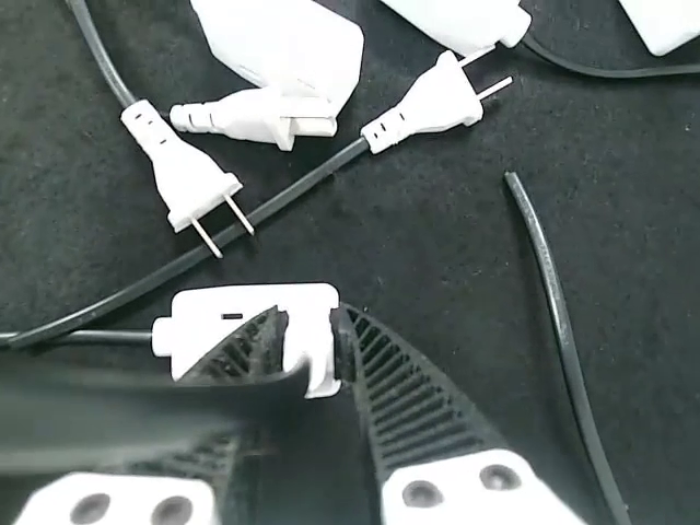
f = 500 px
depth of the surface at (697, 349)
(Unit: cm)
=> Somewhere near 17.2 centimetres.
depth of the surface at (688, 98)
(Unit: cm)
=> Somewhere near 18.2 centimetres.
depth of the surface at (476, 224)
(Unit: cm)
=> Somewhere near 17.2 centimetres.
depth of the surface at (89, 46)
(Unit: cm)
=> Somewhere near 16.7 centimetres.
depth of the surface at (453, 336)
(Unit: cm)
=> Somewhere near 16.7 centimetres.
